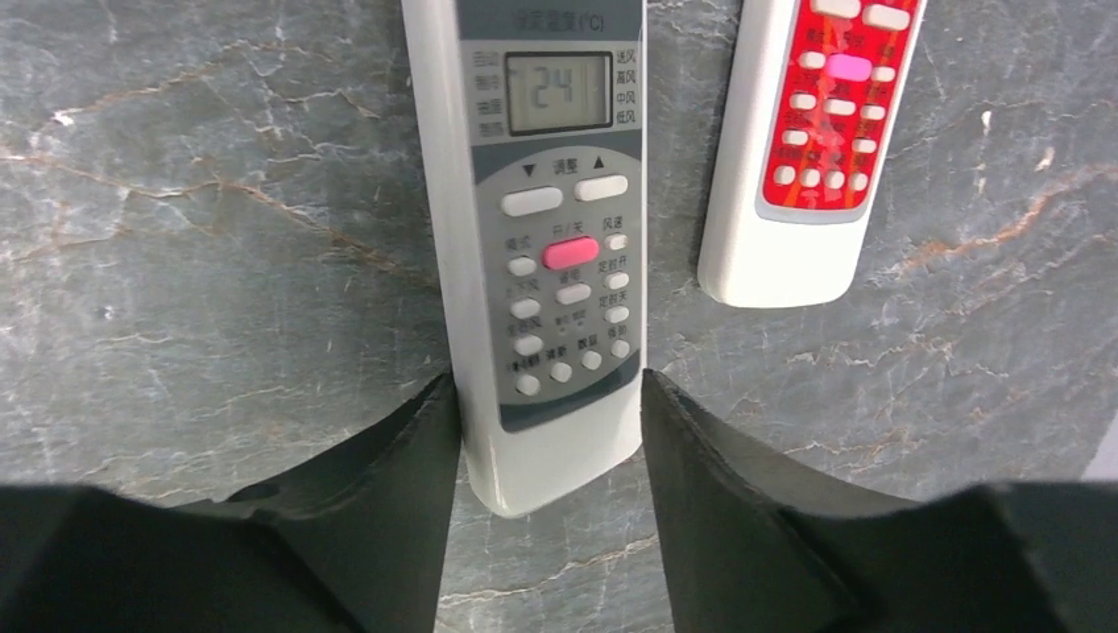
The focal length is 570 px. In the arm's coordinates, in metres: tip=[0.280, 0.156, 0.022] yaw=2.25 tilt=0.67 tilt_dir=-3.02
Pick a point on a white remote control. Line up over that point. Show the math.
White remote control: at (554, 238)
Spot straight below the gripper: (550, 383)
Error right in the picture: about -0.003 m
Error up in the picture: about 0.041 m
Picture right, in the arm's axes = (cos(yaw), sin(yaw)) = (cos(2.25), sin(2.25)) = (-0.628, 0.778)
Picture up, in the arm's axes = (-sin(yaw), cos(yaw)) = (-0.778, -0.628)
Move = error right * picture right + error up * picture up = -0.003 * (-0.628, 0.778) + 0.041 * (-0.778, -0.628) = (-0.030, -0.028) m
New position = tip + move = (0.280, 0.156) + (-0.030, -0.028) = (0.250, 0.128) m
Distance to move = sqrt((-0.030)^2 + (-0.028)^2) = 0.041 m
Lined up to begin with (within 0.02 m)? 0.041 >= 0.02, so no
